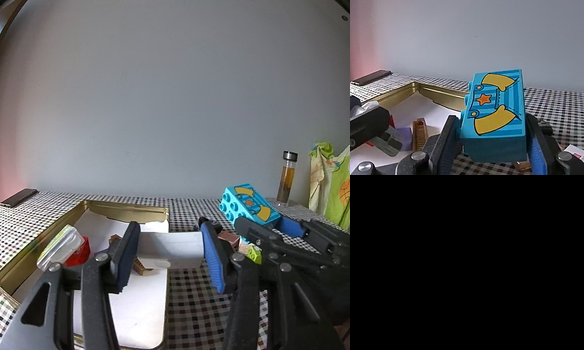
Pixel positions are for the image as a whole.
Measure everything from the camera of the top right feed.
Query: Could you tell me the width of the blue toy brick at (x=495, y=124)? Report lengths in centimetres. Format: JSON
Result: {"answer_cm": 3.8}
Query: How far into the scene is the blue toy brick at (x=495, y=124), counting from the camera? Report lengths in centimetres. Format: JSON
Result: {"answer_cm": 10.2}
